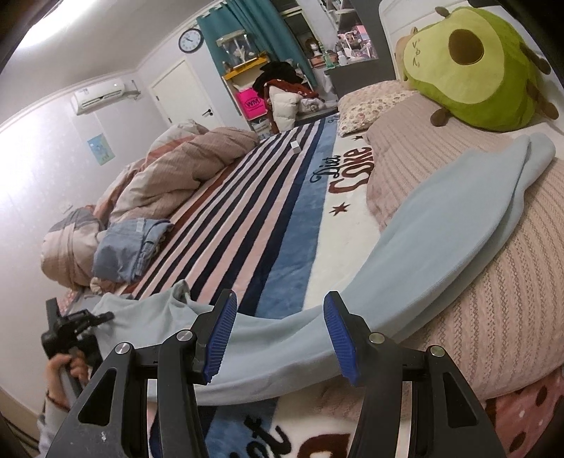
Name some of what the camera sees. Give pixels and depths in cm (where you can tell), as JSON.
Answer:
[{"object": "bunched beige duvet", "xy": [183, 165], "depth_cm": 82.4}, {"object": "floral pillow", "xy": [370, 102], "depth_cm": 60.6}, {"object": "teal curtain", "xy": [254, 46]}, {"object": "green avocado plush", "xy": [472, 63]}]

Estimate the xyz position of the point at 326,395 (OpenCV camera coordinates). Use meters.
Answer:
(0.044, 0.139, 0.152)

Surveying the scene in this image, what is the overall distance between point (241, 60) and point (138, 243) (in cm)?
270.1

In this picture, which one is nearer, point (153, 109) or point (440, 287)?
point (440, 287)

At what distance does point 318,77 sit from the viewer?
85.59 inches

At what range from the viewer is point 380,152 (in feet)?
1.197

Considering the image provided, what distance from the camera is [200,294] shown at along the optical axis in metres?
0.357

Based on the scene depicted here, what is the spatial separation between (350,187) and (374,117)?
39.6cm

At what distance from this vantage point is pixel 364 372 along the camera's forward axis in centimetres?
5.8

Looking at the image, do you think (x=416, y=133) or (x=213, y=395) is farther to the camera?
(x=416, y=133)

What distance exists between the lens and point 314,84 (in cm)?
216.6

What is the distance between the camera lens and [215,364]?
0.072 m

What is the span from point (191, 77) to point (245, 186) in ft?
9.914

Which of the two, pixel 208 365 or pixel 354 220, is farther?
pixel 354 220

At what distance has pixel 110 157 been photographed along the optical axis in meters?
2.063

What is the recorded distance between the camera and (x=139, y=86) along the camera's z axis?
2352mm

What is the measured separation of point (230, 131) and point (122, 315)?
97.3cm

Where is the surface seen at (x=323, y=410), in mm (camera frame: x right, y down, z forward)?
(41, 150, 142)
